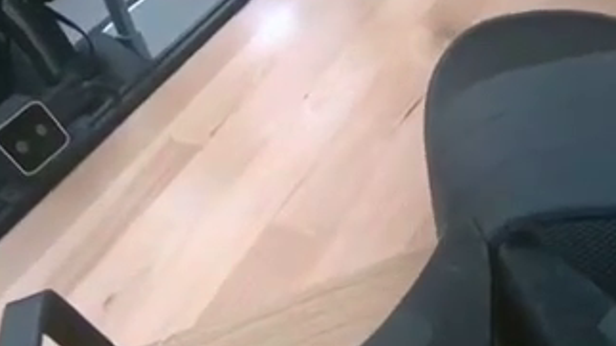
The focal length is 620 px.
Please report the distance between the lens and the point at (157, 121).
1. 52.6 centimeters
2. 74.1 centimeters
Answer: 1. 52.6 centimeters
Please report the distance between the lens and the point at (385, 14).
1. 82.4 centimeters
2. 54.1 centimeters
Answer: 2. 54.1 centimeters
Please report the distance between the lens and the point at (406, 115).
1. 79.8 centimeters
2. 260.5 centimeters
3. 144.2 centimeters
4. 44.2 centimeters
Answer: 4. 44.2 centimeters
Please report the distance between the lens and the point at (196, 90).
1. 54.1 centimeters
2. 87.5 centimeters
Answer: 1. 54.1 centimeters
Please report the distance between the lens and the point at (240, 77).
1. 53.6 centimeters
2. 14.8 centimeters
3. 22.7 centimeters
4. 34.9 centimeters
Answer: 1. 53.6 centimeters
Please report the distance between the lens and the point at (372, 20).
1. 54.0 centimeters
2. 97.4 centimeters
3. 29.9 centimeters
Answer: 1. 54.0 centimeters
